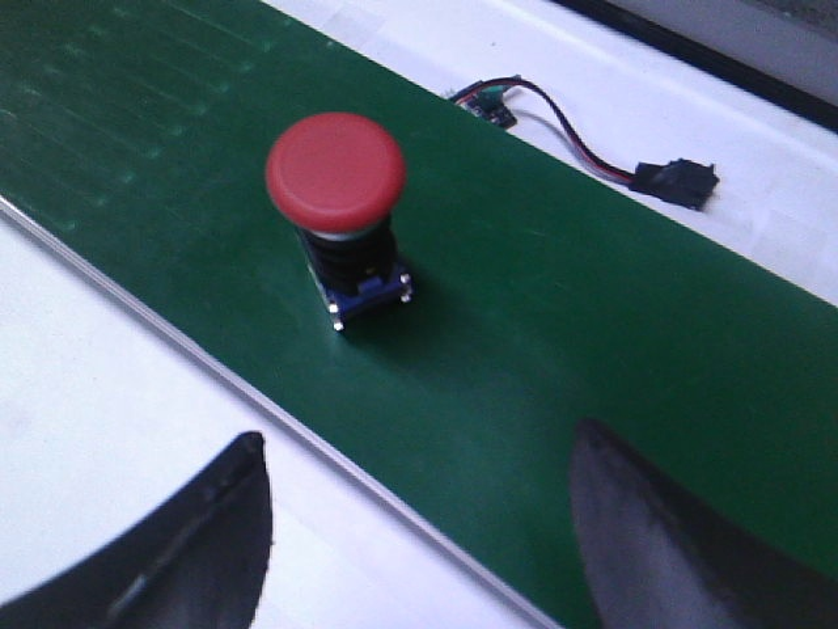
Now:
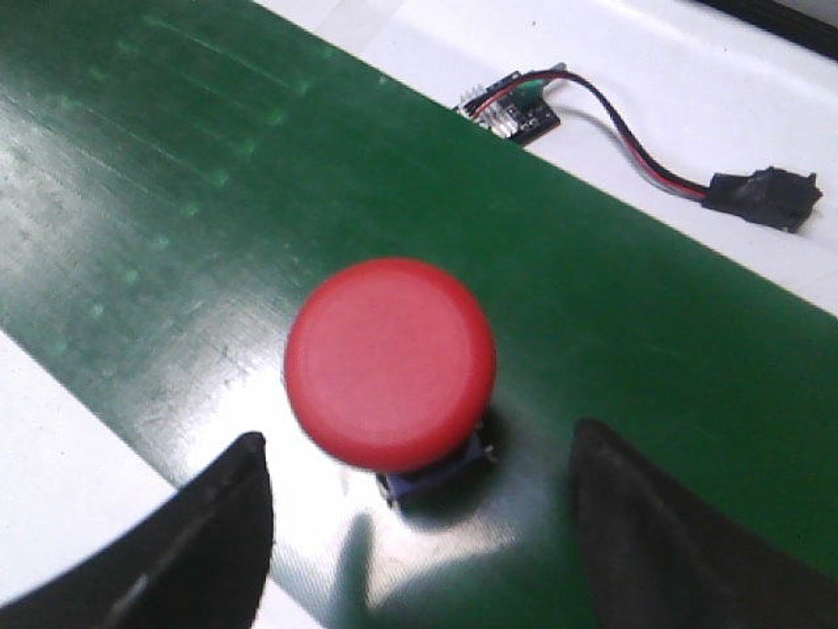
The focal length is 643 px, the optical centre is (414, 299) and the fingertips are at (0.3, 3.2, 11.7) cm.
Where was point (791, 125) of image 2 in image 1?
[697, 130]
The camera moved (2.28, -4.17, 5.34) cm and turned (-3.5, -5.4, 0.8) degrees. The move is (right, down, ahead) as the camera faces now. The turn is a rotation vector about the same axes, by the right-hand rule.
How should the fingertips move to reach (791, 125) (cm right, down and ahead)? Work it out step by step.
Same point in image 1: (697, 130)
Lens distortion: small
Corrected for the turn = (697, 130) rotated by (3.5, 5.4, -0.8) degrees = (776, 73)
Disparity in y = 73 - 125 = -52 px
Pixels from centre = 73 - 299 = -226 px
Depth = (focal length * move down - pixels from centre * move ahead) / disparity = (643 * (-4.17) - (-226) * 5.34) / (-52) = (-2681.31 - (-1206.84)) / (-52) = -1474.47 / (-52) = 28.4 cm
Right of the camera ~ 16.5 cm
Down from the camera ~ -7.6 cm
Offset = (right, down, depth) - fingertips = (16.5, -7.6, 28.4) - (0.3, 3.2, 11.7) = (16.2, -10.8, 16.7) cm
Between the fingers? no
